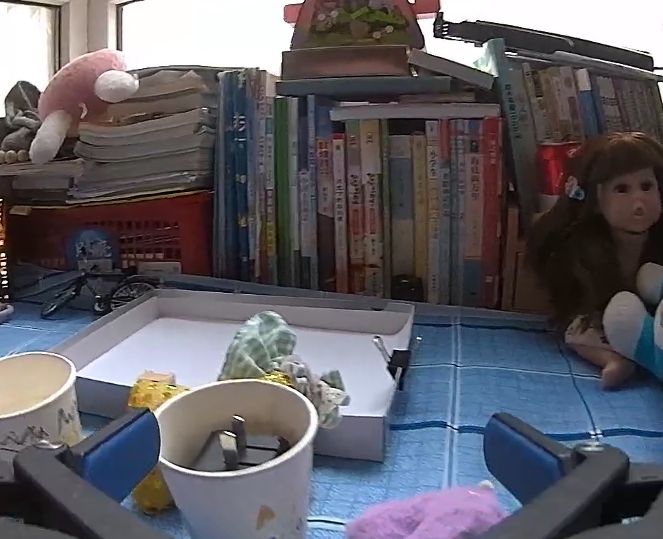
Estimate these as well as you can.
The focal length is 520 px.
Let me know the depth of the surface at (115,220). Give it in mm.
664 millimeters
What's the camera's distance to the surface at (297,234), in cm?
65.5 centimeters
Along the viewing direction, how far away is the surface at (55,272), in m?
0.698 meters
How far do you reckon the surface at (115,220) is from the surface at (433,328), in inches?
17.4 inches
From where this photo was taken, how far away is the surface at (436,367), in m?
0.451 meters
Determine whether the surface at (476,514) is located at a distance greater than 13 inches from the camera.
no
